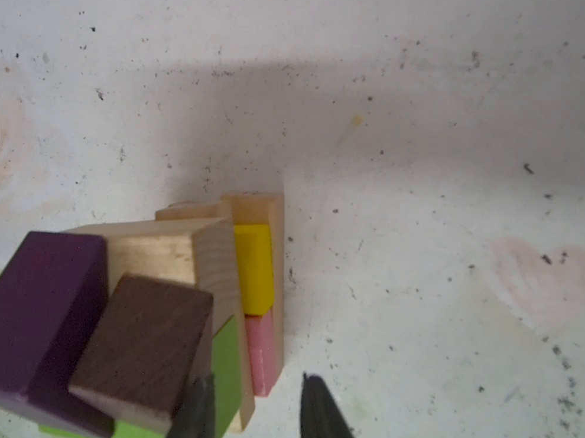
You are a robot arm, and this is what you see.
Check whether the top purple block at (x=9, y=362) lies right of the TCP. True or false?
false
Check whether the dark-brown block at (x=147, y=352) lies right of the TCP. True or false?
false
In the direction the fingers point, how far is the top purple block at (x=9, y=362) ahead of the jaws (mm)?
5 millimetres
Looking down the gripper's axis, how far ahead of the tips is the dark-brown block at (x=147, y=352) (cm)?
0.8 centimetres
